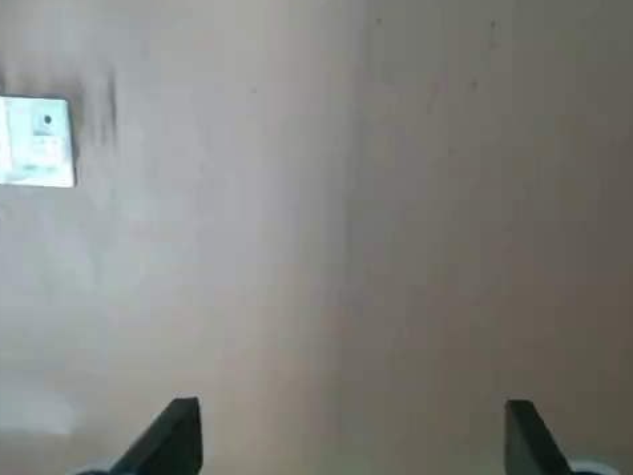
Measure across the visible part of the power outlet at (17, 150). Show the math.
True size ≈ 10.3 cm
Opposite edges: (17, 96), (17, 185)
Apparent size = 185 - 96 = 89 px
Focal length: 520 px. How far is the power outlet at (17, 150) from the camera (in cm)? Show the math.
Depth = focal length × true size / apparent size = 520 × 10.3 / 89 = 60.2 cm
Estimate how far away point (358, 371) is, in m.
0.629
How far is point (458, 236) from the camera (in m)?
0.584
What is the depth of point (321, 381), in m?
0.636
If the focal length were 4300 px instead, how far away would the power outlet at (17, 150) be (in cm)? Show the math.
Depth = focal length × true size / apparent size = 4300 × 10.3 / 89 = 497.6 cm
